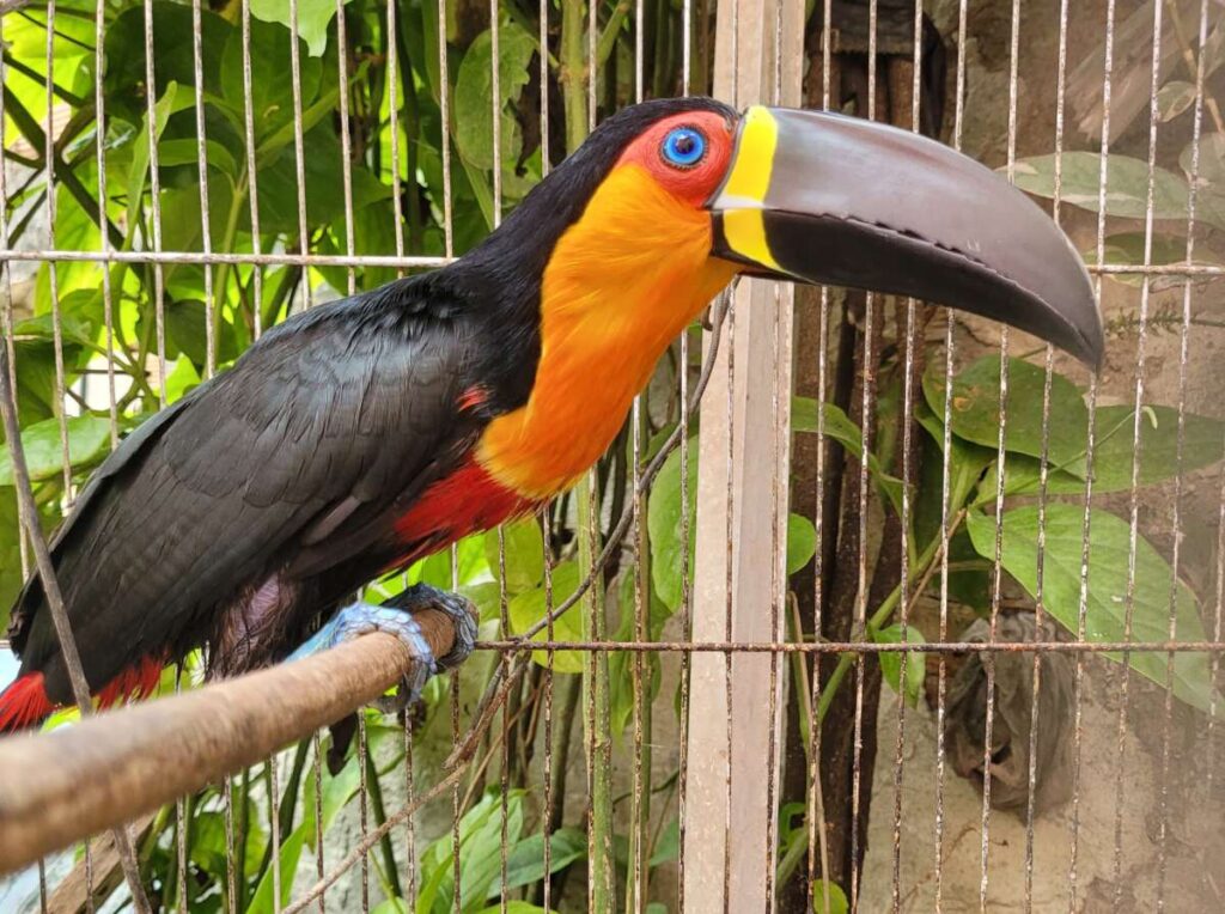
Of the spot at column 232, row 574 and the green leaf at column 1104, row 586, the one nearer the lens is the spot at column 232, row 574.
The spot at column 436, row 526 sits 64.9 centimeters from the camera.
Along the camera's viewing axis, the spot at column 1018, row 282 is 60.0 centimeters out.
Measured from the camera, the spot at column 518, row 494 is 64.1 centimeters away.
